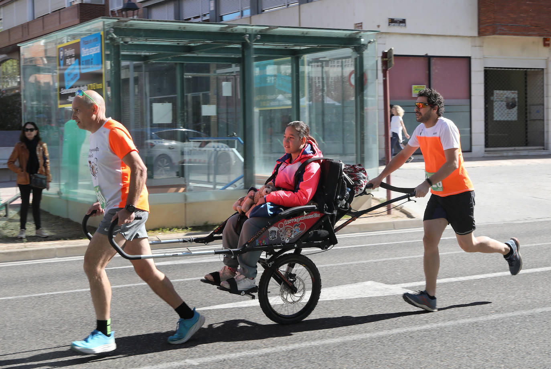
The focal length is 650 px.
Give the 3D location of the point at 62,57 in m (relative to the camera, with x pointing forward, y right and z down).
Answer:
(11.19, -3.68, -2.21)

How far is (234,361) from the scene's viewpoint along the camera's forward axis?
14.3ft

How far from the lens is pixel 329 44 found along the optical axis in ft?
39.2

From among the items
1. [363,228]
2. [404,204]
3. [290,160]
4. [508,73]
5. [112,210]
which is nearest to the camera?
[112,210]

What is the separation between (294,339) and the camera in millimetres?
4871

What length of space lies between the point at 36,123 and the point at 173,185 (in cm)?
332

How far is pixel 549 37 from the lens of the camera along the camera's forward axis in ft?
76.0

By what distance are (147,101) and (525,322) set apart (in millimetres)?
7832

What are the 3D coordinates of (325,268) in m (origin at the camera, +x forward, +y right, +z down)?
(7.53, 0.58, 0.98)

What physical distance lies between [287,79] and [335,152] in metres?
1.81

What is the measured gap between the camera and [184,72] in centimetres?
1262

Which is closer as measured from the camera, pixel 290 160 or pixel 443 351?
pixel 443 351

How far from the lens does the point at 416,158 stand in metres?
21.4

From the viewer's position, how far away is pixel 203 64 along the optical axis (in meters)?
12.7

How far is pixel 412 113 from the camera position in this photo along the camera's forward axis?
21.0 m

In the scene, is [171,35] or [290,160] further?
[171,35]

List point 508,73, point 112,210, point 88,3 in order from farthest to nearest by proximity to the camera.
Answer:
point 88,3, point 508,73, point 112,210

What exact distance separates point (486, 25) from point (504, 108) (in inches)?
160

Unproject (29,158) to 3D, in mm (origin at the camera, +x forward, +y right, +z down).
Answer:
(9828, -3731, -396)

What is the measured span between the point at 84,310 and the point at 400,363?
2.99 metres

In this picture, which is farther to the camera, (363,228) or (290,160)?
(363,228)

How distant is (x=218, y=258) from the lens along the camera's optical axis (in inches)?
336

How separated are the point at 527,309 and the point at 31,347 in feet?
13.1
